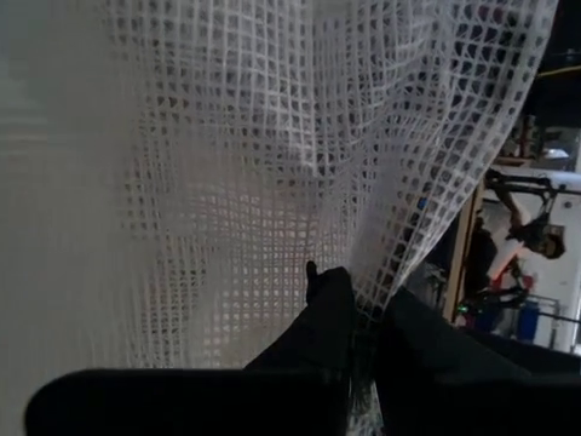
closest to lens, the spot at pixel x=568, y=109 or the spot at pixel x=114, y=222	the spot at pixel x=114, y=222
deeper object, the spot at pixel x=44, y=270 vs the spot at pixel x=571, y=279	the spot at pixel x=571, y=279
the spot at pixel x=18, y=257 camera range	13.1 centimeters
